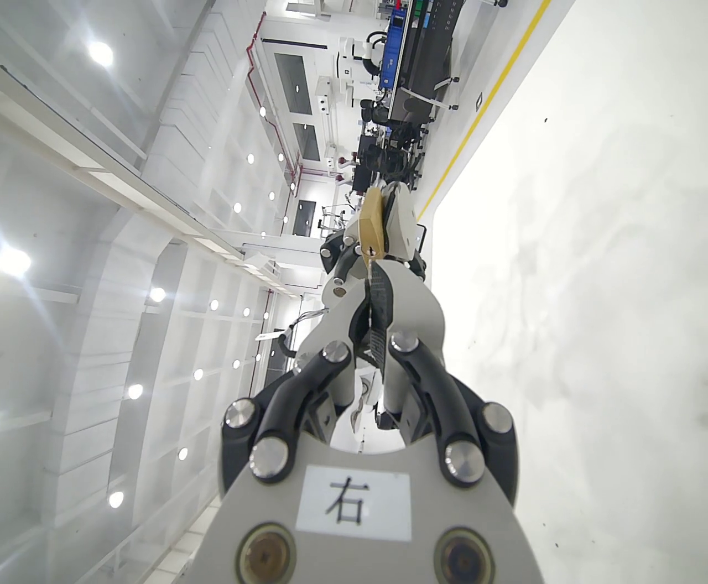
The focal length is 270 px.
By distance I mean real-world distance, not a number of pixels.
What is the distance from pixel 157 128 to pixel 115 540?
207.76 inches

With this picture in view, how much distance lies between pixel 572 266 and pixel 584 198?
61 millimetres

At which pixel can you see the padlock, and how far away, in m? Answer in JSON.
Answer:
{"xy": [370, 223], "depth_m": 0.154}

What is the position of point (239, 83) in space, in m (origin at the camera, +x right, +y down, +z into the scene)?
(-1.869, -3.124, 4.090)

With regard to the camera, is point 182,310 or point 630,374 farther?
point 182,310

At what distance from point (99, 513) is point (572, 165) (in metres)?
4.97

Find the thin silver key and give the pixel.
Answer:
[371, 264]

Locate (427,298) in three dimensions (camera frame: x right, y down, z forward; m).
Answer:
(0.027, 0.008, 0.101)

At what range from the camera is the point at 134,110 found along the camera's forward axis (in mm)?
2924

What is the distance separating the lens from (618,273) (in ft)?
0.62

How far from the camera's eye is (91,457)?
2.62m

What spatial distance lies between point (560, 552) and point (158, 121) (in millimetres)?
4655

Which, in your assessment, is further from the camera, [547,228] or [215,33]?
[215,33]

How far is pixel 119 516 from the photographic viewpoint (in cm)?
292.3

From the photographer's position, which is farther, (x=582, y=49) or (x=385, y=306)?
(x=582, y=49)

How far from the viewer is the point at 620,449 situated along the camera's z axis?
0.17 m

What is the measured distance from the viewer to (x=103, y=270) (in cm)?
265.9

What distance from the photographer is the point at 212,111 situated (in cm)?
377.3

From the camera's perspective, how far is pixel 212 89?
3.69 metres
